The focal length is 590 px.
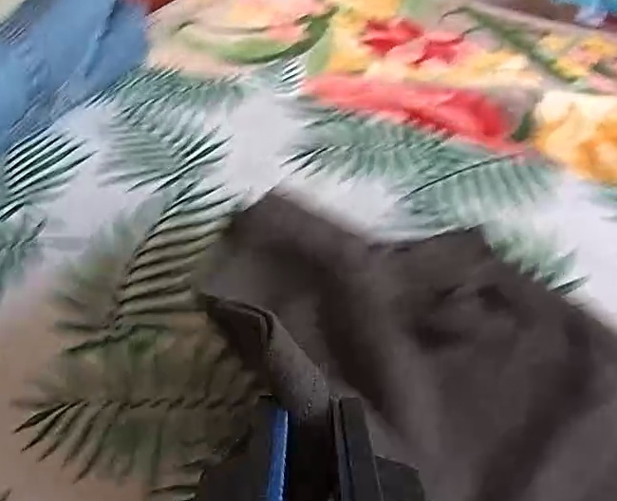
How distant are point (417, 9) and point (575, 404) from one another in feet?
3.808

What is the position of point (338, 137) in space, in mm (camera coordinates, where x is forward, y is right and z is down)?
(308, 15, -58)

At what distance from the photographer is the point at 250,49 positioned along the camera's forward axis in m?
0.957

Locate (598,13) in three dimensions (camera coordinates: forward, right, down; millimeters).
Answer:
(1613, 890, -736)

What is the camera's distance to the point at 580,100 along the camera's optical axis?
909 millimetres

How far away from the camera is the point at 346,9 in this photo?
110.9cm

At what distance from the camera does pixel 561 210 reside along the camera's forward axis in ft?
0.829

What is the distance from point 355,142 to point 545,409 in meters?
0.181

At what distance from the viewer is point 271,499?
0.262ft

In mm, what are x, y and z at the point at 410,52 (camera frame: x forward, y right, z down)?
(997, 175, -341)

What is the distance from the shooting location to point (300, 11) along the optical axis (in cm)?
107.3

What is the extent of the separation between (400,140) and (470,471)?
0.195m

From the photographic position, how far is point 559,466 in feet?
0.475

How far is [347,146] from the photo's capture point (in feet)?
0.990

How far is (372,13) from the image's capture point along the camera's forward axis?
3.673 ft

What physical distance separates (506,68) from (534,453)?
957 mm
